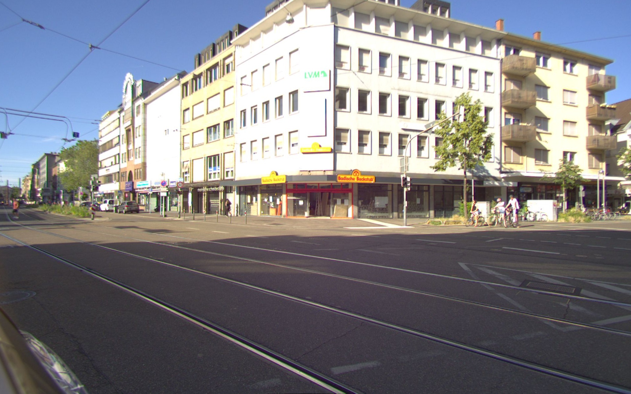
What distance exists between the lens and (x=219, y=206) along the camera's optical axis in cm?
3371

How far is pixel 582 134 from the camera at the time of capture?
33.8 m

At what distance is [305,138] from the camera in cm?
2447

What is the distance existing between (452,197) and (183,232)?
22017mm

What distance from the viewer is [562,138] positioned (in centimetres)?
3273

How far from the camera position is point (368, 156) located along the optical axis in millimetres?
25186

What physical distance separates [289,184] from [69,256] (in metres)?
17.9

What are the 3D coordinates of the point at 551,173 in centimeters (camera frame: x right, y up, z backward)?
(2375, 217, -3225)

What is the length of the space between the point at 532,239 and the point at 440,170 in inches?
451

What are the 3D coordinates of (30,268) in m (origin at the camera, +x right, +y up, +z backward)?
(-6.18, -1.55, -7.23)

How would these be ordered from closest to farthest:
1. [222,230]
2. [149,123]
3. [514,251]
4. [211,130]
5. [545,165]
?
[514,251] < [222,230] < [545,165] < [211,130] < [149,123]

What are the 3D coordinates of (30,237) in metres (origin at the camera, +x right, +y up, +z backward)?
(-11.29, -1.64, -13.19)

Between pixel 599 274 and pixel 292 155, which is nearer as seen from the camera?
pixel 599 274

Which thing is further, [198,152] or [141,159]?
[141,159]

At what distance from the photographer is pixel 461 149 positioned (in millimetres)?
22827

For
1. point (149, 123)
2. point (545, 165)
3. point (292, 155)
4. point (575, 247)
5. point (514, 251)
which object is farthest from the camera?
point (149, 123)

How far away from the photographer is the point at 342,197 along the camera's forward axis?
96.1 ft

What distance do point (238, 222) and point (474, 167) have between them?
1762cm

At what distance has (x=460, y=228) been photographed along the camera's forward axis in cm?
1931

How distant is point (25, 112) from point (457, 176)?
104 ft

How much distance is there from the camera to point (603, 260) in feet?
27.5

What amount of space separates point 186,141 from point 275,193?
19514mm

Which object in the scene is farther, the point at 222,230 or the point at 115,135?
the point at 115,135
